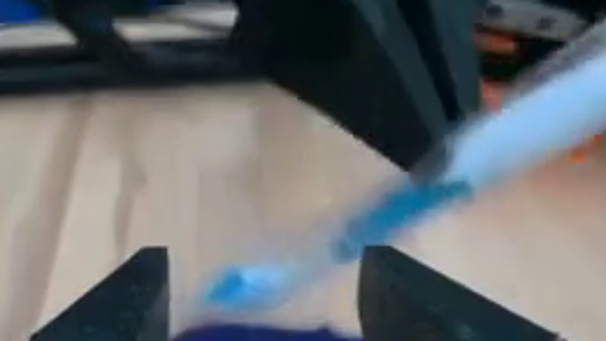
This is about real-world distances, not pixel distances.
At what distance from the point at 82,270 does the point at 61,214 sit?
2.53 inches

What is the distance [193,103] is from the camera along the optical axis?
65.3 cm

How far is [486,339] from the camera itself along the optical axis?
0.08 metres

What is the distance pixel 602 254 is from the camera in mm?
491

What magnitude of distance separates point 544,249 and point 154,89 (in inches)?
14.09

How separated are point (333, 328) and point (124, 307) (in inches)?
14.12

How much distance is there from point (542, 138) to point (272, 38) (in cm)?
9.3

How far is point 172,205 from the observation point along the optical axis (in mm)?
527

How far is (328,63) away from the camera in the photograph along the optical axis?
0.675 ft

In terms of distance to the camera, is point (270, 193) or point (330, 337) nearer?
point (330, 337)

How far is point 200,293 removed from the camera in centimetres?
45.0

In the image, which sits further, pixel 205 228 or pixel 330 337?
pixel 205 228

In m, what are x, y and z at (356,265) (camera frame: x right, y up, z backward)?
(0.030, -0.059, -0.477)

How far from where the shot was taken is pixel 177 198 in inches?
21.06

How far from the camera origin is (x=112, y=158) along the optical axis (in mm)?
576

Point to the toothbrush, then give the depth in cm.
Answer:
(535, 126), 14.9 cm

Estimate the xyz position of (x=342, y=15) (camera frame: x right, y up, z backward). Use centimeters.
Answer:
(0.9, 4.1, -20.0)
